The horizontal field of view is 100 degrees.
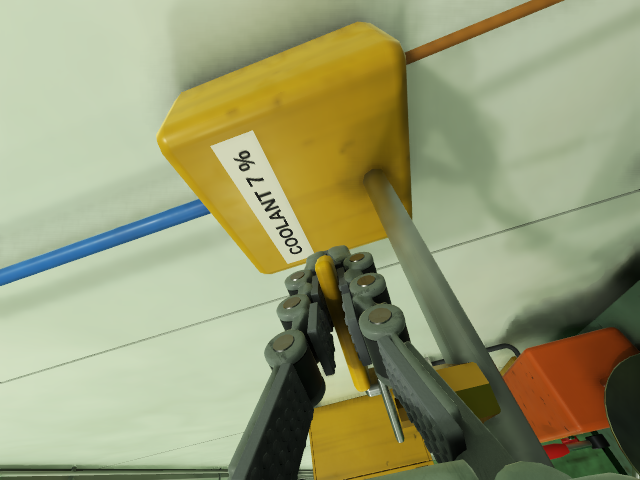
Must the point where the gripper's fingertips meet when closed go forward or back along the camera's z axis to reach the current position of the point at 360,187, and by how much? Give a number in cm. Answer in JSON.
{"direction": "forward", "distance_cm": 10.8}

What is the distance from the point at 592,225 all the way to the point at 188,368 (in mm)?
1010

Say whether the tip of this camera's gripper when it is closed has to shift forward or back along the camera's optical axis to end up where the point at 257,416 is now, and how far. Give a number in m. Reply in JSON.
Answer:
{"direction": "back", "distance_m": 0.078}

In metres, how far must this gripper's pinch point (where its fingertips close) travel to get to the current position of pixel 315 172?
0.120

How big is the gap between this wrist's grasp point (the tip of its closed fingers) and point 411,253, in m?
0.062

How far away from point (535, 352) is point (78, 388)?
1.243 meters

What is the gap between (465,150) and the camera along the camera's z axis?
0.366 metres

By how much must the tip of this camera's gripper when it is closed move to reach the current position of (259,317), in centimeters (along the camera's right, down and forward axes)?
(-14.2, 15.2, 45.4)

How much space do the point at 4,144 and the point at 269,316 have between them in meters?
0.475

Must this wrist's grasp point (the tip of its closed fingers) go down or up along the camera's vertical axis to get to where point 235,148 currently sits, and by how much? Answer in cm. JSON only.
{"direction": "up", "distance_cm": 9.2}

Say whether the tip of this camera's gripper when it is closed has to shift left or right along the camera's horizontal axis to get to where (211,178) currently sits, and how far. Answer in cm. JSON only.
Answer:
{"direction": "left", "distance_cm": 9.8}

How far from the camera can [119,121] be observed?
273 mm

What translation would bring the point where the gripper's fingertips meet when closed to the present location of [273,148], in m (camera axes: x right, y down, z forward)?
(-0.044, -0.094, 0.066)

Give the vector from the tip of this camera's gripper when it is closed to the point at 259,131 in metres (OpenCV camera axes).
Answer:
(-0.053, -0.103, 0.055)

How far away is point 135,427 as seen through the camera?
107.5 cm

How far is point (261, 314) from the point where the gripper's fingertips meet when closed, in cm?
48.8

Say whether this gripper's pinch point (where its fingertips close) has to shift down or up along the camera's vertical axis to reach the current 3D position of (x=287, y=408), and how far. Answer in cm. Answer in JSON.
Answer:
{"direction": "down", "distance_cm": 2.6}

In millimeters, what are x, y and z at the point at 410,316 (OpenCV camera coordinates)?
(244, 206, 726)

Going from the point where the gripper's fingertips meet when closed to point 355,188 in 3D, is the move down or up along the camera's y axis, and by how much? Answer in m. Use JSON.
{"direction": "up", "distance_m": 0.070}

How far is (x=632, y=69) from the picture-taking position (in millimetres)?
320
